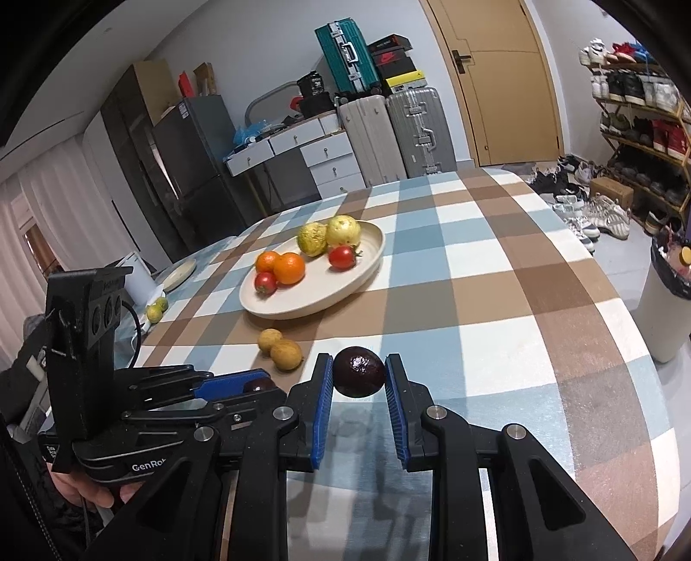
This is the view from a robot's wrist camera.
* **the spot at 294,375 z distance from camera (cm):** 21.7
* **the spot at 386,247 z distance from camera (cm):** 33.7
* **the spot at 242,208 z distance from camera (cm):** 192.4
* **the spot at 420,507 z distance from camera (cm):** 11.0
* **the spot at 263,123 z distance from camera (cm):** 174.2
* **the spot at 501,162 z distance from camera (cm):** 182.9
